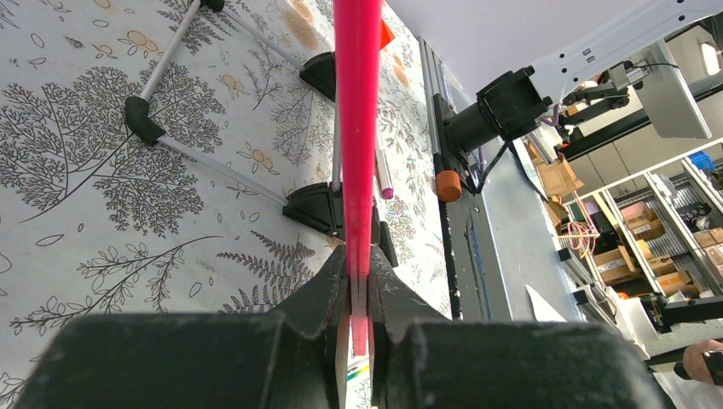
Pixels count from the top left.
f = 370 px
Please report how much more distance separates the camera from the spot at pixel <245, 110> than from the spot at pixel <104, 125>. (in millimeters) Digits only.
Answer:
83
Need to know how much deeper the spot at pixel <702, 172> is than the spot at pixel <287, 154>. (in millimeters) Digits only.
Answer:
3084
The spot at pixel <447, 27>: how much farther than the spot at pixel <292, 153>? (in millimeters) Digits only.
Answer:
499
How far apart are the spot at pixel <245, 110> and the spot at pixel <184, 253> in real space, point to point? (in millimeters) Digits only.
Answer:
122
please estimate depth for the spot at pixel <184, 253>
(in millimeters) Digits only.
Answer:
177
